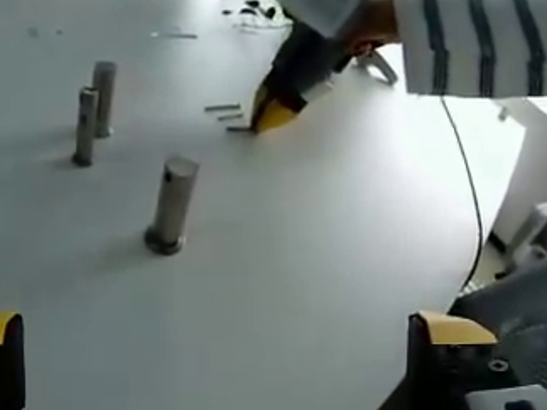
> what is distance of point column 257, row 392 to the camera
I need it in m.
0.180 meters
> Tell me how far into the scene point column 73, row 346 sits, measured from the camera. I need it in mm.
154 millimeters
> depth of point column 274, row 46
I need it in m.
0.712 meters
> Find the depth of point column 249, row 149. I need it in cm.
35.8 centimeters
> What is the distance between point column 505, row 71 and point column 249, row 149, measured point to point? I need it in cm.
26.6 centimeters
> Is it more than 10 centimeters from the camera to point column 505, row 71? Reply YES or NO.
YES
